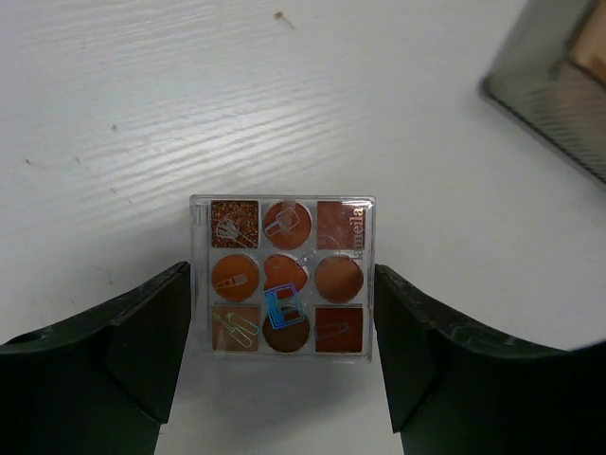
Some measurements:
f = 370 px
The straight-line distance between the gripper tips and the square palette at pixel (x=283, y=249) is 2cm.
